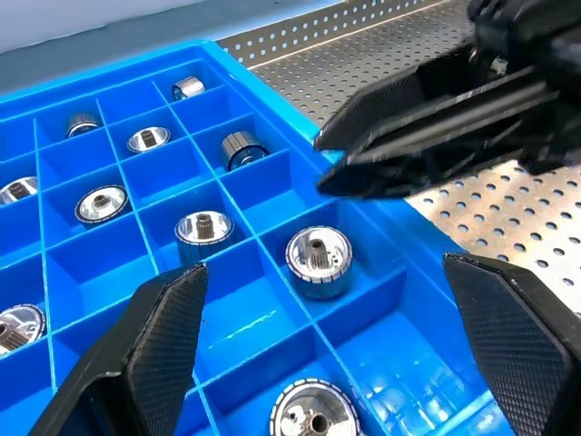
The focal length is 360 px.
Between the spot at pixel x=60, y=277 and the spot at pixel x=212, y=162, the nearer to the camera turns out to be the spot at pixel x=60, y=277.
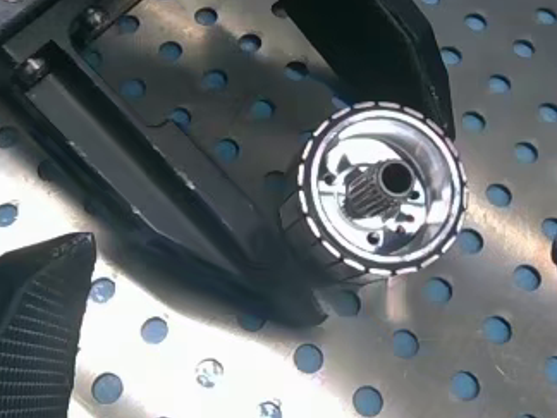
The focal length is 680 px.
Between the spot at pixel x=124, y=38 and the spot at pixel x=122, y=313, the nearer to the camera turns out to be the spot at pixel x=122, y=313.
